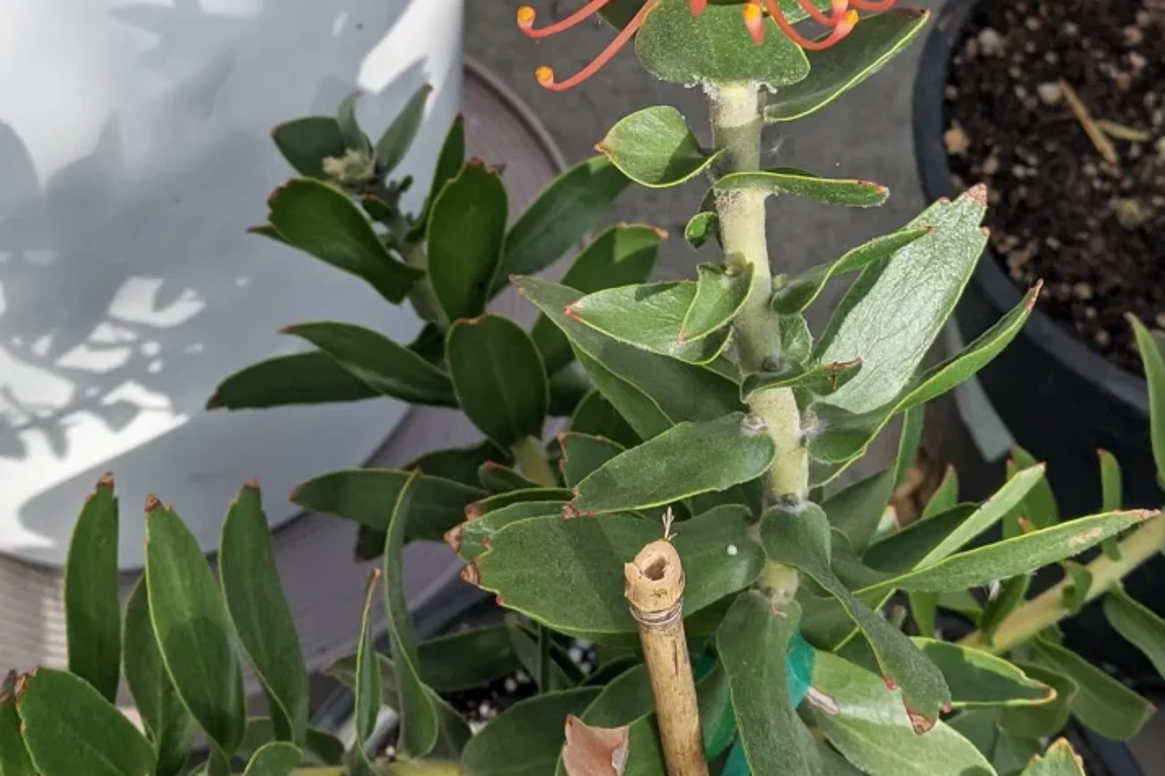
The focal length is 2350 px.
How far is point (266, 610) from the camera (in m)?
0.454
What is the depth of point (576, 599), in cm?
38.6
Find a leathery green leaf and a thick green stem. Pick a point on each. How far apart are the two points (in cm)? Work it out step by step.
Leathery green leaf: at (262, 610), depth ≈ 45.3 cm
Thick green stem: at (760, 308), depth ≈ 38.8 cm
Offset across the image ≈ 11.4 cm
Depth offset = 45.3 - 38.8 = 6.5 cm
Total distance = sqrt(offset across the image^2 + depth offset^2) = sqrt(11.4^2 + 6.5^2) = 13.1 cm
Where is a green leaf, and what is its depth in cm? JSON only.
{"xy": [599, 557], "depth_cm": 39.2}
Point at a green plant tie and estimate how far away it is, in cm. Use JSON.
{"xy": [737, 752], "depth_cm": 42.7}
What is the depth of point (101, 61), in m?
0.502
